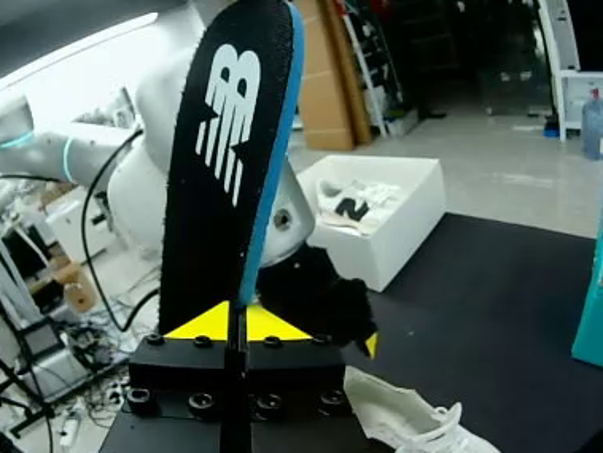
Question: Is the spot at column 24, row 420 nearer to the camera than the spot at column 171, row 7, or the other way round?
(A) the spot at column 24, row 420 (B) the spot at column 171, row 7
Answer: (A) the spot at column 24, row 420

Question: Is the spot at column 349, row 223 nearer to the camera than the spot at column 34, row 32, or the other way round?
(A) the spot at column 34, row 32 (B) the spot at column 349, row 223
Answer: (B) the spot at column 349, row 223

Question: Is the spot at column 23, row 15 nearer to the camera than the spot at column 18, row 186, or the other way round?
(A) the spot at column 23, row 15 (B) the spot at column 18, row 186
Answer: (B) the spot at column 18, row 186

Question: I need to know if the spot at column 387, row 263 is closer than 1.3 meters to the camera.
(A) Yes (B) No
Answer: (A) Yes

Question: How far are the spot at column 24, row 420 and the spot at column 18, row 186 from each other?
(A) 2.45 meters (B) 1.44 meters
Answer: (B) 1.44 meters

